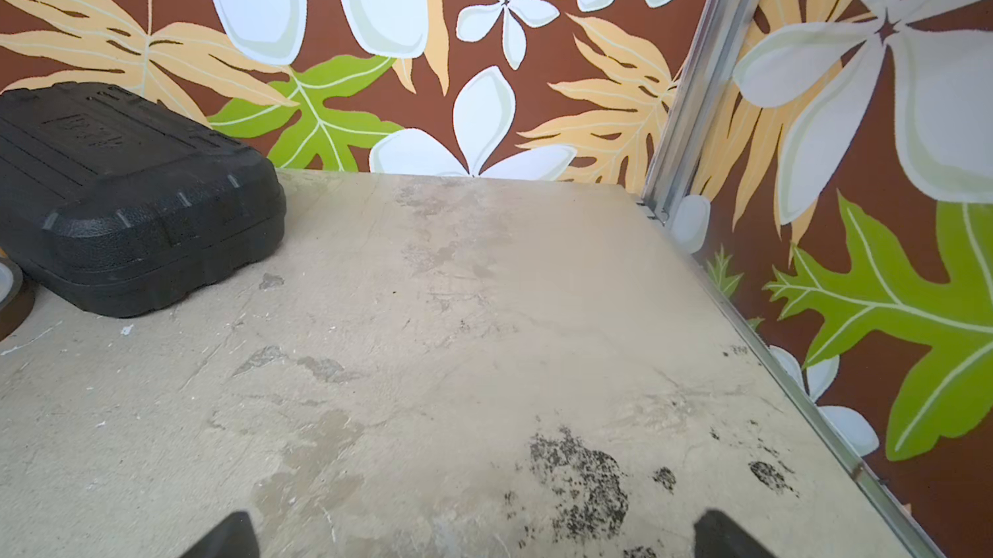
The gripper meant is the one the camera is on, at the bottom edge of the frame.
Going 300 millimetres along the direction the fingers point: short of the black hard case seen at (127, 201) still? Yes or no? No
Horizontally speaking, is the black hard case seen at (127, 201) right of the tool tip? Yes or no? No
